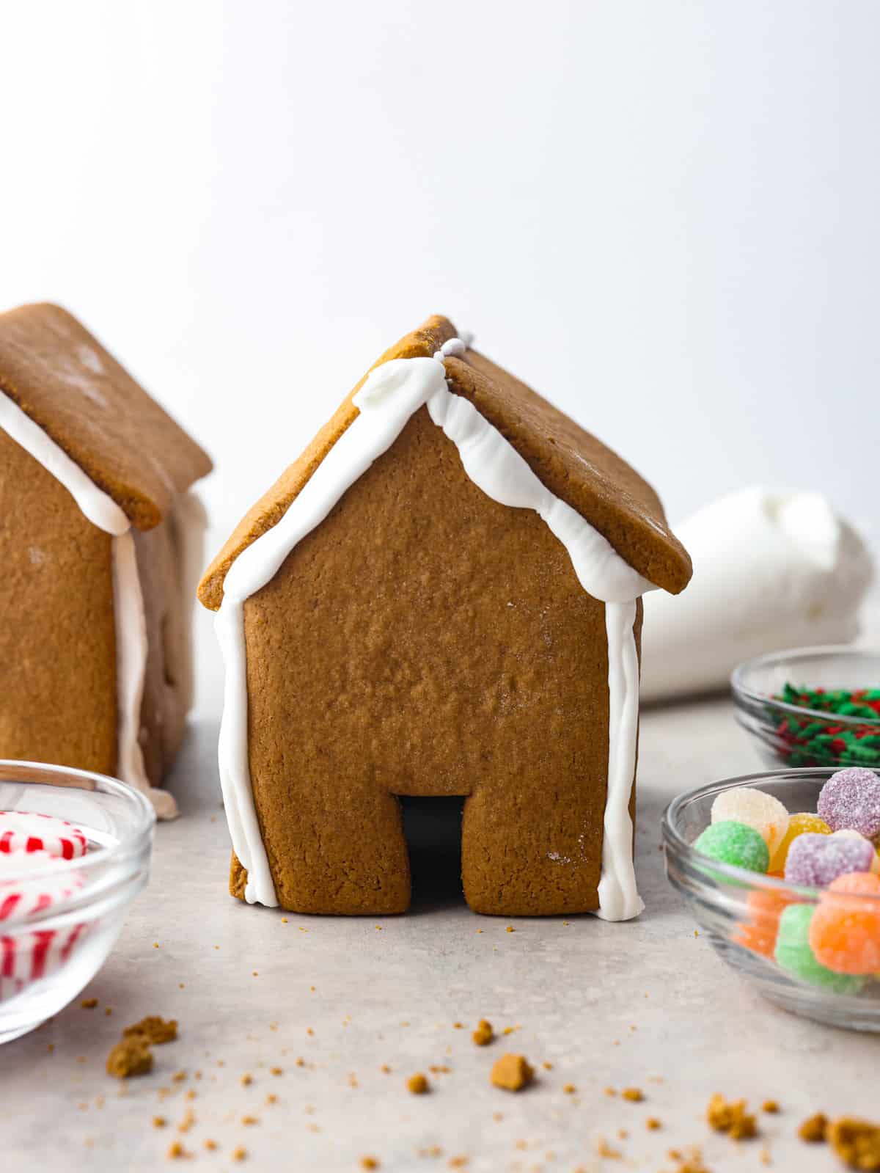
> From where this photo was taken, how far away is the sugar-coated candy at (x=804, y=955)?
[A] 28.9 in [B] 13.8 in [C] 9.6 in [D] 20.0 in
D
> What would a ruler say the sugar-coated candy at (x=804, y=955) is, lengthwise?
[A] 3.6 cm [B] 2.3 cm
B
